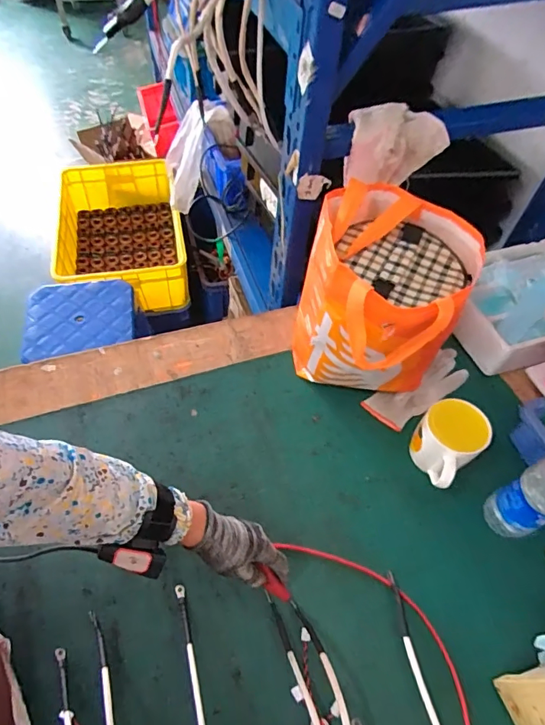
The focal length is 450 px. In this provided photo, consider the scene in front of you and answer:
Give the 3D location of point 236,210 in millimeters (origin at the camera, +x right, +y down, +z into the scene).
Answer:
(-110, -418, 1284)

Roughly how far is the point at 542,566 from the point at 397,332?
37.5 centimetres

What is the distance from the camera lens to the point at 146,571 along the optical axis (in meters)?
0.443

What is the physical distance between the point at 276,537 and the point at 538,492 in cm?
33.2

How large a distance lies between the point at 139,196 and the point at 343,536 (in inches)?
60.86

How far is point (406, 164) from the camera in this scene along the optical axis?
0.760 m

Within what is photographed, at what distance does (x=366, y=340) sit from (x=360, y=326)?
0.090 feet

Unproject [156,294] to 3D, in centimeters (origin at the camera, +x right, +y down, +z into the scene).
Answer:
(-39.1, -21.8, 146.3)

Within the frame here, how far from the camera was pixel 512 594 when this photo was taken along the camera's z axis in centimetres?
60.1

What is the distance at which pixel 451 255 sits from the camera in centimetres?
66.7

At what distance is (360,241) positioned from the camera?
652 millimetres

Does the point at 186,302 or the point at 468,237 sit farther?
the point at 186,302

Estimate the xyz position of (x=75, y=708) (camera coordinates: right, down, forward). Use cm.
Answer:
(-22.7, 40.0, 46.4)

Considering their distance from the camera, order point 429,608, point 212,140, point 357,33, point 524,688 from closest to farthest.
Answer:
point 524,688 → point 429,608 → point 357,33 → point 212,140

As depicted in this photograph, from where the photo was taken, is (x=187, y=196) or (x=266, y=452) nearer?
(x=266, y=452)

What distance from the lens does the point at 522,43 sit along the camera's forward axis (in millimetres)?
1239

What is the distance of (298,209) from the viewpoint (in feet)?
2.505

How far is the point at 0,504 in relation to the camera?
12.23 inches

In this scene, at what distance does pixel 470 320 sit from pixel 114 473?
0.627m

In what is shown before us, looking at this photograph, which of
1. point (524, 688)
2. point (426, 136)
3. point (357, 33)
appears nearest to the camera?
point (524, 688)

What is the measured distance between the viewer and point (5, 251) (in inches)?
74.92

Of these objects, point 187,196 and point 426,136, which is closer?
point 426,136

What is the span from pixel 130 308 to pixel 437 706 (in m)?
1.038
